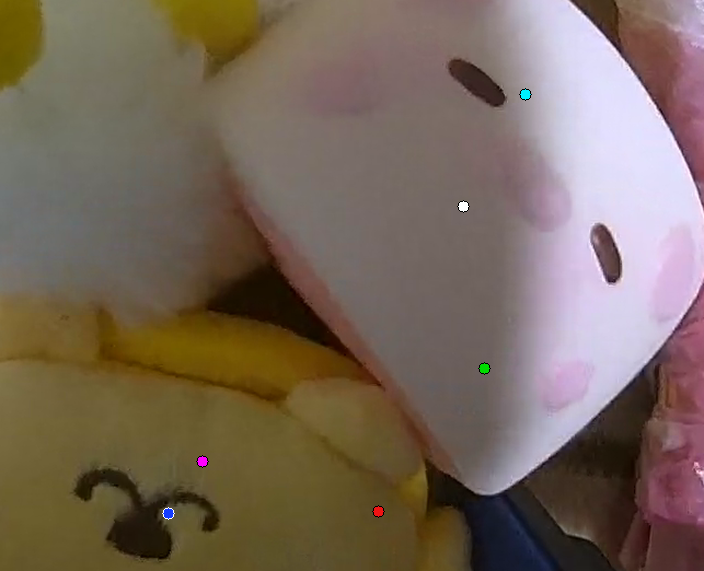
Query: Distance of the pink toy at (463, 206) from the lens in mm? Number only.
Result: 76
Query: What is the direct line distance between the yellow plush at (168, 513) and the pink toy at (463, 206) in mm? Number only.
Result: 51
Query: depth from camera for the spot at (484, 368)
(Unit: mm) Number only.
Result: 79
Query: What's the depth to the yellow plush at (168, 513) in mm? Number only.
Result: 79
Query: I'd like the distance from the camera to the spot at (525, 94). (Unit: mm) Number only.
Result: 78
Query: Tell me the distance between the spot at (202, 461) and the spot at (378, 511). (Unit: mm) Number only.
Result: 24
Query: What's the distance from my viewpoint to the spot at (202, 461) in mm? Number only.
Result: 81
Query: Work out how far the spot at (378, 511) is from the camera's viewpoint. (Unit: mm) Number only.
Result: 87
